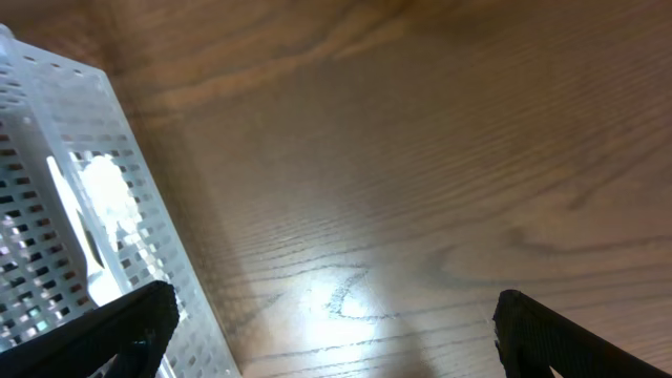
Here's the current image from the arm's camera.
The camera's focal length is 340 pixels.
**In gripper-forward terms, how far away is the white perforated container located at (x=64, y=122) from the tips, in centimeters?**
Around 14.8 centimeters to go.

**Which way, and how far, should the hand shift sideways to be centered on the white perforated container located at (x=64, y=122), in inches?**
From here, 7.0 inches left.

